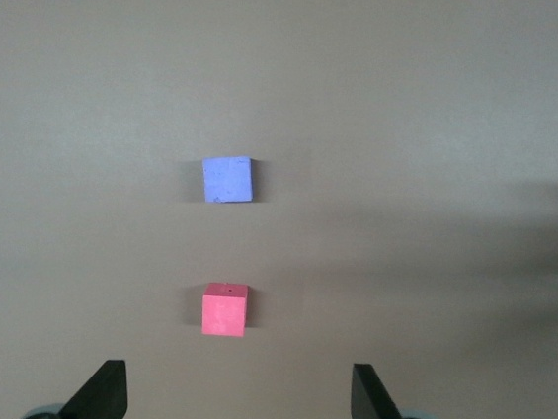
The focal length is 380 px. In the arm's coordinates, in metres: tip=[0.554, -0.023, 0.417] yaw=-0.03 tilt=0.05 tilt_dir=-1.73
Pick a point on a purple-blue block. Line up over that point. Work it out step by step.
Purple-blue block: pixel (226, 174)
Going straight down, the gripper lands at: (259, 242)
Error right in the image: about -0.039 m
Error up in the image: about 0.101 m
Image right, in the arm's axes = (cos(yaw), sin(yaw)) = (cos(-0.03), sin(-0.03)) = (1.000, -0.030)
Image up, in the arm's axes = (-sin(yaw), cos(yaw)) = (0.030, 1.000)
Move = error right * image right + error up * image up = -0.039 * (1.000, -0.030) + 0.101 * (0.030, 1.000) = (-0.036, 0.102) m
Target = tip + move = (0.554, -0.023) + (-0.036, 0.102) = (0.518, 0.079) m
Length of the move = sqrt((-0.036)^2 + 0.102^2) = 0.108 m
Lined up before the move (within 0.02 m)? 0.108 >= 0.02, so no
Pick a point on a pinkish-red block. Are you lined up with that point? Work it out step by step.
Pinkish-red block: pixel (224, 302)
Going straight down, the gripper lands at: (259, 242)
Error right in the image: about -0.049 m
Error up in the image: about -0.076 m
Image right, in the arm's axes = (cos(yaw), sin(yaw)) = (cos(-0.03), sin(-0.03)) = (1.000, -0.030)
Image up, in the arm's axes = (-sin(yaw), cos(yaw)) = (0.030, 1.000)
Move = error right * image right + error up * image up = -0.049 * (1.000, -0.030) + (-0.076) * (0.030, 1.000) = (-0.051, -0.075) m
Target = tip + move = (0.554, -0.023) + (-0.051, -0.075) = (0.503, -0.098) m
Length of the move = sqrt((-0.051)^2 + (-0.075)^2) = 0.091 m
Lined up (within 0.02 m)? 0.091 >= 0.02, so no
